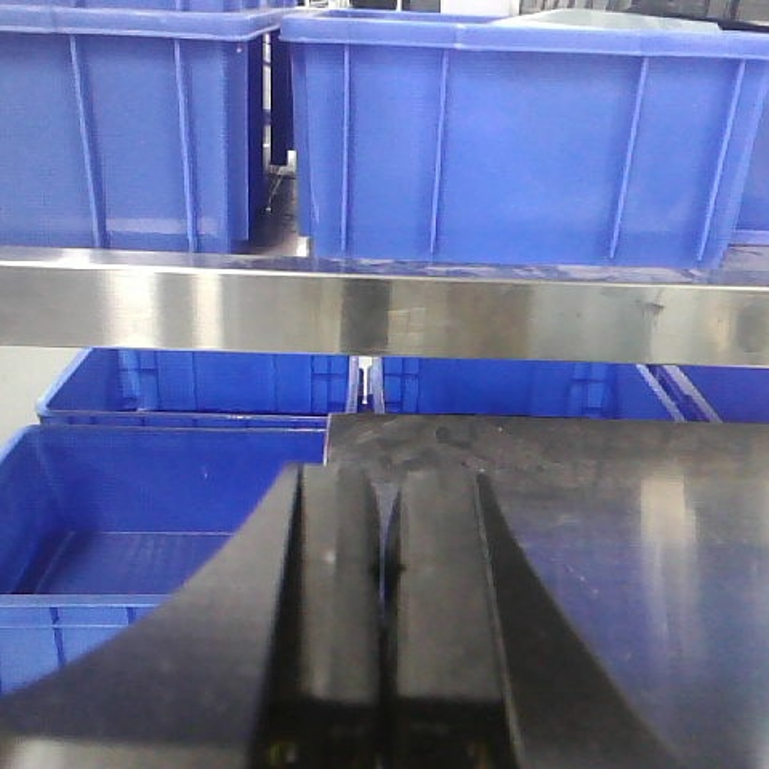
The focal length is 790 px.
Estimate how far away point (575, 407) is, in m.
1.332
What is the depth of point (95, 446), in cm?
101.3
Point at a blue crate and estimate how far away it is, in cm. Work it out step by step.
Pixel: (460, 140)
Opposite edges: (297, 131), (748, 152)
Size in the image = sqrt((748 - 297)^2 + (152 - 131)^2) = 451 px
Physical size: about 32.1 cm
Depth = focal length * physical size / size in the image = 790 * 32.1 / 451 = 56.2 cm
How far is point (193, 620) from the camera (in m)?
0.078
